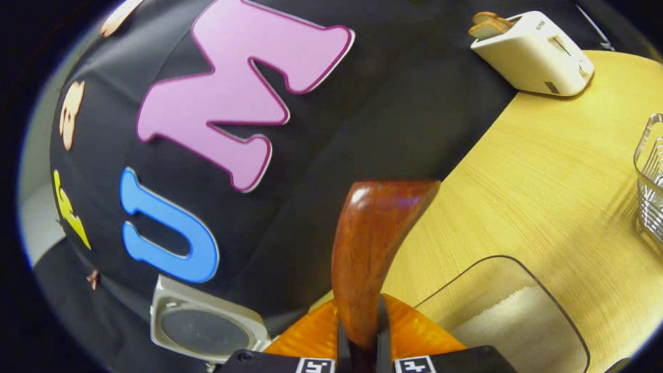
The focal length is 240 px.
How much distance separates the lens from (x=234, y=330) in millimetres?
309

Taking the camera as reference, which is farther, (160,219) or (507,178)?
(160,219)

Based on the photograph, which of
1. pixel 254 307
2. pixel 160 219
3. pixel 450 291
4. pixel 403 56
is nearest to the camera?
pixel 450 291

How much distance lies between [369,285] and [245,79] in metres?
0.38

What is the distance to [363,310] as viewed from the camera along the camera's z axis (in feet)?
0.28

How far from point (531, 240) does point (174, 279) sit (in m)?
0.78

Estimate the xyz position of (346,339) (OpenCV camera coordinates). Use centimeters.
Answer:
(0.5, 7.8, 8.2)

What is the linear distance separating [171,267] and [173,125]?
403mm

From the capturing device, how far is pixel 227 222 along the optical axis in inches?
17.35

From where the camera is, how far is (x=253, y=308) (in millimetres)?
590

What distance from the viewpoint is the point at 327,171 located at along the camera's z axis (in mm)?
424

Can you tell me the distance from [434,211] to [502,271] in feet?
0.83

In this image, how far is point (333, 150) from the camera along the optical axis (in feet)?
1.33

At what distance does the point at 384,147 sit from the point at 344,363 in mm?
397

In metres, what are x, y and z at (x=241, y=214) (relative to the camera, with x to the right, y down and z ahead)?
(-0.182, 0.063, 0.439)

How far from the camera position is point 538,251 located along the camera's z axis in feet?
0.59

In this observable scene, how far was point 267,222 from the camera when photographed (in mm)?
456

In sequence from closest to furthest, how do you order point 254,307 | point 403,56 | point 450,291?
point 450,291 → point 403,56 → point 254,307

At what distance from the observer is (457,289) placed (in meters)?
0.27

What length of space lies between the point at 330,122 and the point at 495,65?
363mm

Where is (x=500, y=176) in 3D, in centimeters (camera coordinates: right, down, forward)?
(29.0, -2.4, 32.2)

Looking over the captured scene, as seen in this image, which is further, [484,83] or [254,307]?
[254,307]

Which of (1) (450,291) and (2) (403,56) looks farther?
(2) (403,56)
